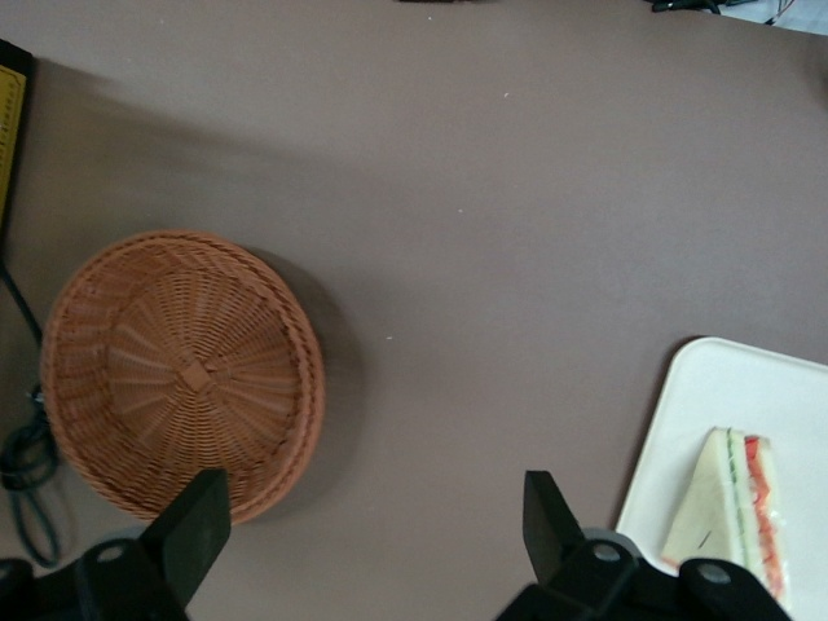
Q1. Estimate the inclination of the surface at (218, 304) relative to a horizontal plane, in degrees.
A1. approx. 3 deg

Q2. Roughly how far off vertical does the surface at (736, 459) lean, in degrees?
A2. approx. 43 deg

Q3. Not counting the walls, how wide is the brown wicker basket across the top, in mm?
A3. approx. 270 mm

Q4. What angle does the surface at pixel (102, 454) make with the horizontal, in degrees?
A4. approx. 56 deg

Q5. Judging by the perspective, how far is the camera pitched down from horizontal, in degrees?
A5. approx. 81 deg

